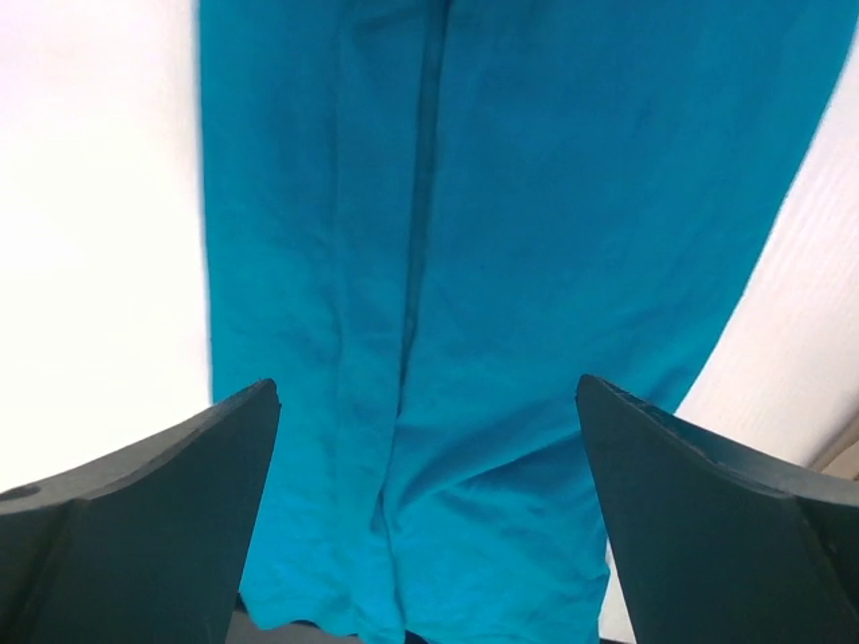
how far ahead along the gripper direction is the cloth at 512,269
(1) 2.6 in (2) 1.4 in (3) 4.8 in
1
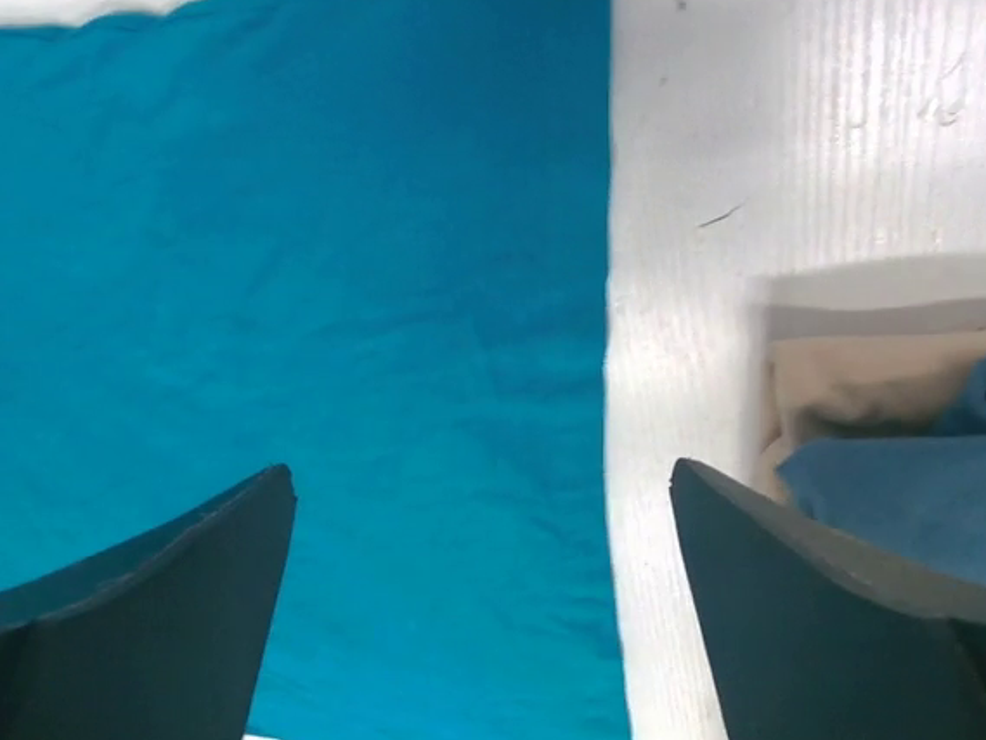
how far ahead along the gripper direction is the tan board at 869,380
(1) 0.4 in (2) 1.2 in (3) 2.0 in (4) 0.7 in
3
